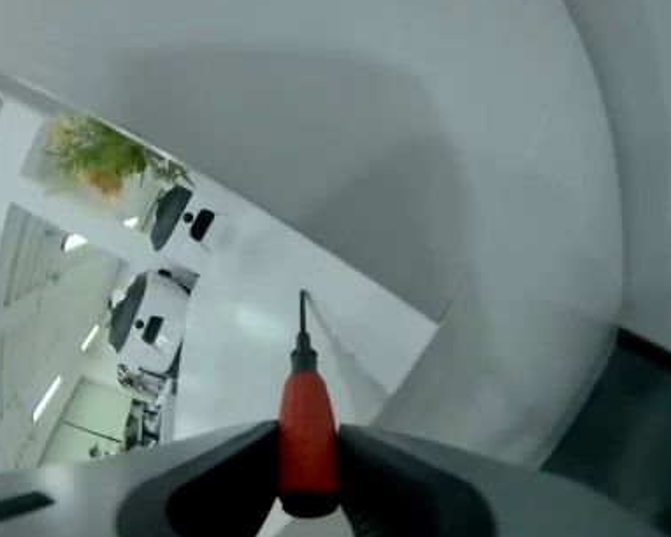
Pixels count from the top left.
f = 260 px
Find a screwdriver. Give the pixel, then the depth in centimetres. Answer in JSON. -> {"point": [310, 439], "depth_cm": 8.9}
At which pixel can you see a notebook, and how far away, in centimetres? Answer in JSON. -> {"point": null, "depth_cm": null}
